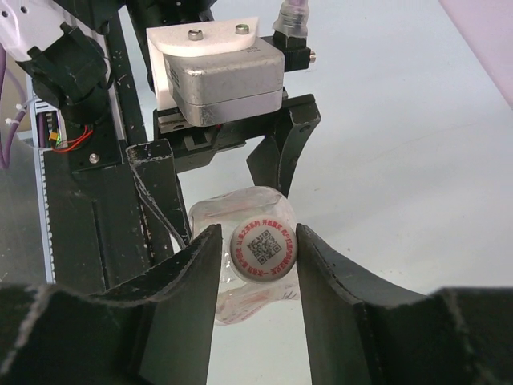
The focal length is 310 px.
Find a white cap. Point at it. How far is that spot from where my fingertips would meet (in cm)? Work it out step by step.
Where the fingertips would meet: at (257, 230), depth ≈ 14.9 cm
White cap: at (264, 242), depth ≈ 13.8 cm
Forward = object depth - fingertip depth = 13.8 - 14.9 = -1.1 cm
Right of the fingertips ≈ 0.3 cm
Down from the fingertips ≈ 0.4 cm
Straight-line distance = sqrt(forward^2 + right^2 + down^2) = sqrt((-1.1)^2 + 0.3^2 + 0.4^2) = 1.2 cm
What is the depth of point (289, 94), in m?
0.57
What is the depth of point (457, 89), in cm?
63.2
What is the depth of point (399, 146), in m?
0.56
